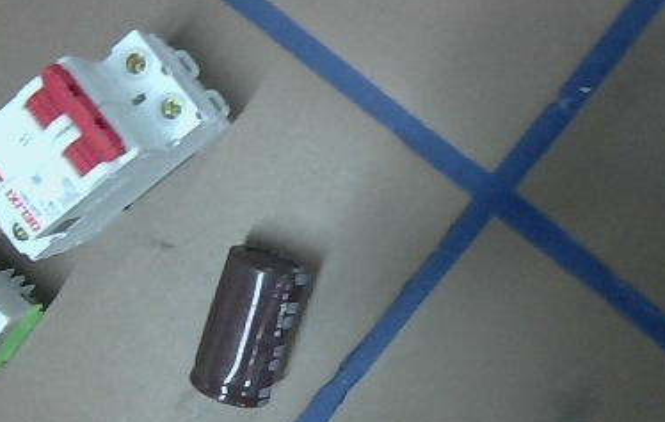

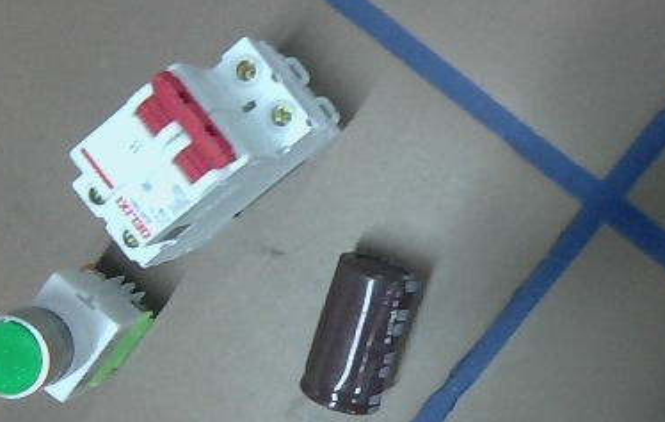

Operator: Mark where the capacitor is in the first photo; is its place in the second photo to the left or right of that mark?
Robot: Right
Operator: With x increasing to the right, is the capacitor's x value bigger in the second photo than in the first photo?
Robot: Yes
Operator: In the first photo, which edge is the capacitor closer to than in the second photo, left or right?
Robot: Left
